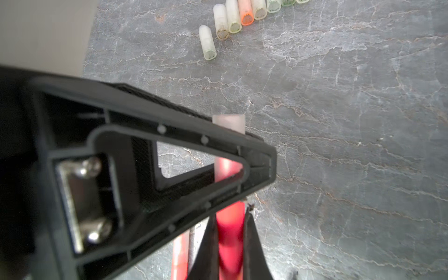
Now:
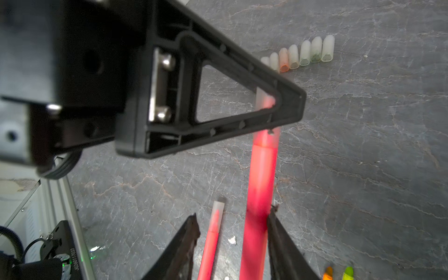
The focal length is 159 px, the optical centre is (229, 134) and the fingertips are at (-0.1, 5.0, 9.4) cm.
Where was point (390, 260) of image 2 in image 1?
[402, 267]
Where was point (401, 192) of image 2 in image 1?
[413, 176]
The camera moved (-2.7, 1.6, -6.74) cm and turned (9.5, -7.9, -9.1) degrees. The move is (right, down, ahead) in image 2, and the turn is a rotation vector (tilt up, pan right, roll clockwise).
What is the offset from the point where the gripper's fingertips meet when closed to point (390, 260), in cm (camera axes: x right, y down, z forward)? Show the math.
Match in image 1: (402, 267)
Lens distortion: small
Without the rotation = (402, 267) rotated by (-9.5, 7.9, 9.1) degrees = (471, 400)
Disparity in y = 400 − 260 = 140 px
Pixels from centre = 400 − 134 = 266 px
Depth = (focal length × move down − pixels from centre × move ahead) / disparity = (159 × 1.6 − 266 × (-6.74)) / 140 = (254.4 − (-1792.84)) / 140 = 2047.24 / 140 = 14.6 cm
Right of the camera ≈ 14.8 cm
Down from the camera ≈ 11.0 cm
Offset = (right, down, depth) − fingertips = (14.8, 11.0, 14.6) − (-0.1, 5.0, 9.4) = (14.9, 6.0, 5.2) cm
Between the fingers? no
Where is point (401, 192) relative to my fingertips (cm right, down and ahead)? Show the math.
Match in image 1: (413, 176)
Lens distortion: small
Without the rotation = (413, 176) rotated by (-9.5, 7.9, 9.1) degrees = (481, 259)
Disparity in x = 481 − 401 = 80 px
Pixels from centre = 481 − 229 = 252 px
Depth = (focal length × move right − pixels from centre × move ahead) / disparity = (159 × (-2.7) − 252 × (-6.74)) / 80 = (-429.3 − (-1698.48)) / 80 = 1269.18 / 80 = 15.9 cm
Right of the camera ≈ 17.3 cm
Down from the camera ≈ 5.5 cm
Offset = (right, down, depth) − fingertips = (17.3, 5.5, 15.9) − (-0.1, 5.0, 9.4) = (17.4, 0.5, 6.5) cm
Between the fingers? no
